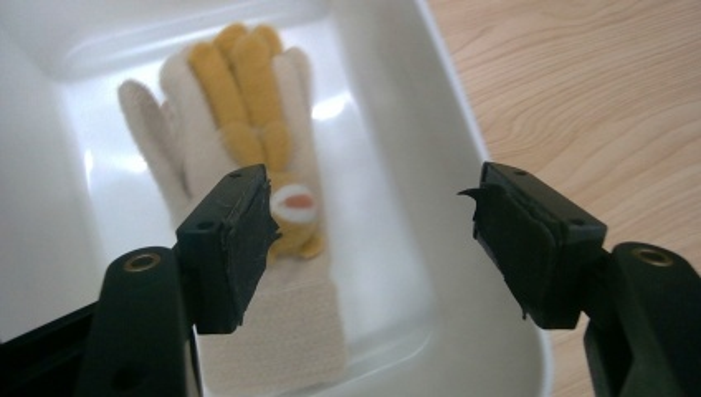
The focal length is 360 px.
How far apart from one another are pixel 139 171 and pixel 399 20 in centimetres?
20.3

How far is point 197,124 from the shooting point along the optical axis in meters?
0.191

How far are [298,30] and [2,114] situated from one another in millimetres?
180

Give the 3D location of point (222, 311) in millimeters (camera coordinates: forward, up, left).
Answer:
(75, -24, 27)

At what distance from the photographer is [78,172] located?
0.217 m

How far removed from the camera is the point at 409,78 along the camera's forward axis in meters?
0.251

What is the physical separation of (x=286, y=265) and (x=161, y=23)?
0.595 ft

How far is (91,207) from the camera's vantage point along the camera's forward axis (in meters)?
0.214

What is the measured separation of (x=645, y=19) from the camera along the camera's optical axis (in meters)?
0.282

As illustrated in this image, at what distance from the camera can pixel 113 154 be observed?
22.1 cm

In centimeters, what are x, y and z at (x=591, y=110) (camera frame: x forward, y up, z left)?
(26.3, 6.6, -17.7)

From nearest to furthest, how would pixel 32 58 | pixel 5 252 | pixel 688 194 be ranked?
pixel 5 252 → pixel 32 58 → pixel 688 194

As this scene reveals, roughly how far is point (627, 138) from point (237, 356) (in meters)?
0.304

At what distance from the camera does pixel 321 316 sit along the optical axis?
0.676ft

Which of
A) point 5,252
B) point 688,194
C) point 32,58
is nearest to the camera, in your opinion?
point 5,252

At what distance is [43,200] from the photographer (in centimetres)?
21.0

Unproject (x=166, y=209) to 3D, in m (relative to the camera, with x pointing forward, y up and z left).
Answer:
(0.219, -0.006, 0.113)

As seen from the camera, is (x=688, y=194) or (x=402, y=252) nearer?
(x=402, y=252)

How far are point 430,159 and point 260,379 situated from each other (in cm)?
17.0

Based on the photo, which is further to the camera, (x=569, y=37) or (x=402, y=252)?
(x=569, y=37)

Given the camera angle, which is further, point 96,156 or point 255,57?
point 96,156

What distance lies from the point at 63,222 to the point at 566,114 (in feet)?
1.112

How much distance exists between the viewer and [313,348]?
0.204 metres
